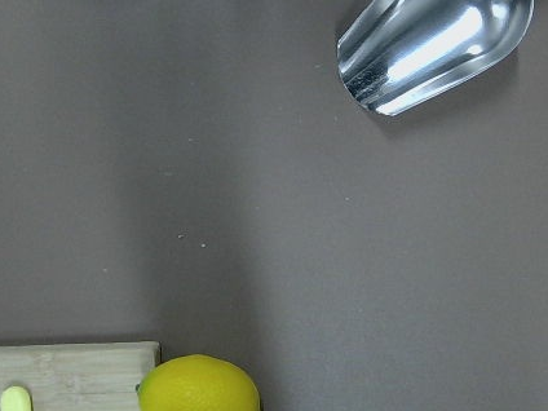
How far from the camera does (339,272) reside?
46.6cm

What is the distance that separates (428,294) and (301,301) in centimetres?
9.8

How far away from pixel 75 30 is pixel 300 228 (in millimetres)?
236

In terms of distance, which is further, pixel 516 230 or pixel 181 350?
pixel 181 350

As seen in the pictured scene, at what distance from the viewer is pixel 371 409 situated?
471 mm

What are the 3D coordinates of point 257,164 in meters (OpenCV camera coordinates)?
(-0.012, -0.032, 0.466)

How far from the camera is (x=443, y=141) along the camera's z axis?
452 millimetres

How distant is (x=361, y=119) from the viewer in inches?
17.95

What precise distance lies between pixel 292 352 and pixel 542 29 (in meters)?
0.314

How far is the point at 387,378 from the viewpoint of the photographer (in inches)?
18.44

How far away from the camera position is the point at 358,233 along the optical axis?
1.517 ft

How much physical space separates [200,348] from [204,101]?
0.193 metres

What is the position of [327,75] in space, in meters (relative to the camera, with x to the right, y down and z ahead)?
(0.041, -0.101, 0.456)

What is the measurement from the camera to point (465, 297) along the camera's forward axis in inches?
18.05

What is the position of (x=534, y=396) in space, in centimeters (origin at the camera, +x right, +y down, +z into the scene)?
(20.0, 14.6, 45.9)

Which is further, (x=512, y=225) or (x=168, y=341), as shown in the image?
(x=168, y=341)

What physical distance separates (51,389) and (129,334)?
69 mm

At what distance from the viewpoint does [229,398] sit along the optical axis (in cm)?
43.0

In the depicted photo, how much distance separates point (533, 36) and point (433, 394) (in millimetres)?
285

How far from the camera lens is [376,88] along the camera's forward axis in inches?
17.24
